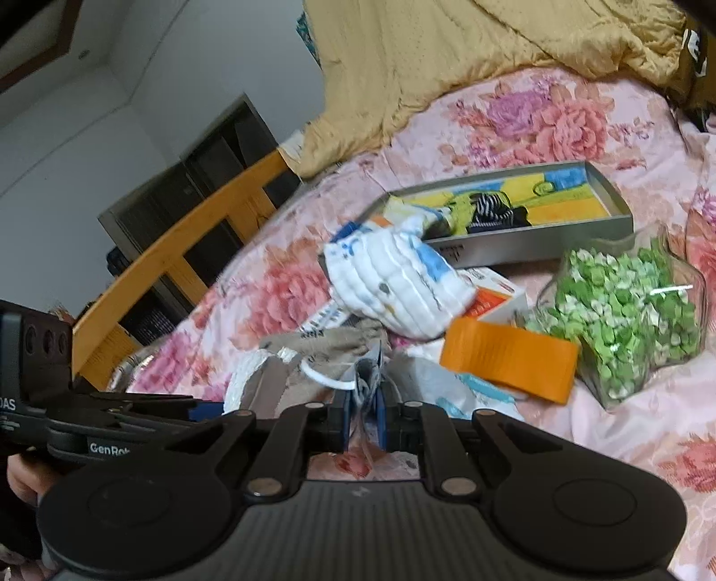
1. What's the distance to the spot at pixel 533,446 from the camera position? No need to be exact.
7 centimeters.
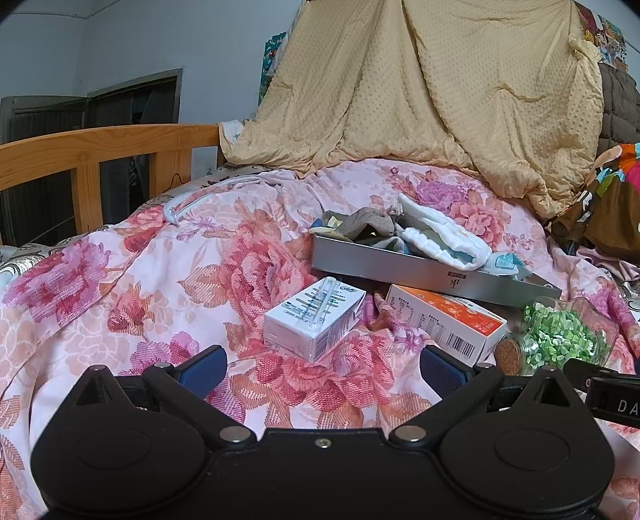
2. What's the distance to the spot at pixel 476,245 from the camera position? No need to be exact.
31 centimeters.
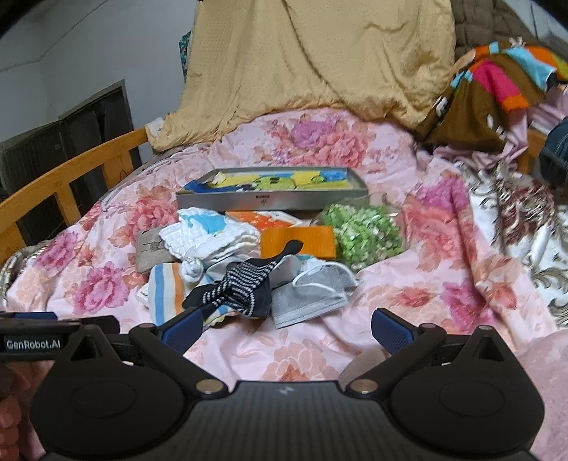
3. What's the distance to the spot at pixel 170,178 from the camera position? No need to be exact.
58 centimeters.
